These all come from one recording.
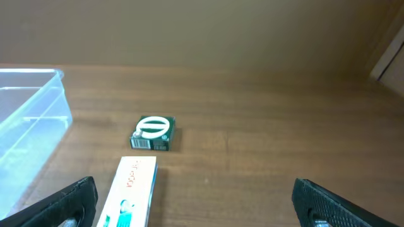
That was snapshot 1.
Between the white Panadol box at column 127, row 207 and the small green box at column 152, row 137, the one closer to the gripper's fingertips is the white Panadol box.
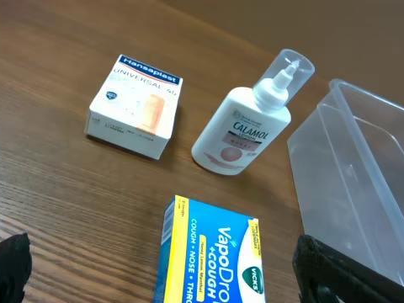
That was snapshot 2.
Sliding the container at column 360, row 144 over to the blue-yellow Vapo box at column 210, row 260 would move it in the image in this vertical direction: down.
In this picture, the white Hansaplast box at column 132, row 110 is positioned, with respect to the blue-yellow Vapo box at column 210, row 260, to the left.
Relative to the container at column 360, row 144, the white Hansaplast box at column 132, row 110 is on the left in the image.
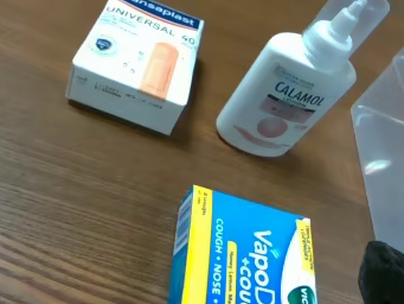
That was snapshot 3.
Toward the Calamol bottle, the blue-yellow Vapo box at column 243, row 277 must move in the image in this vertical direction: up.
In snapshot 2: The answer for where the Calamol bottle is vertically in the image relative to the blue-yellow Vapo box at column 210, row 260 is up.
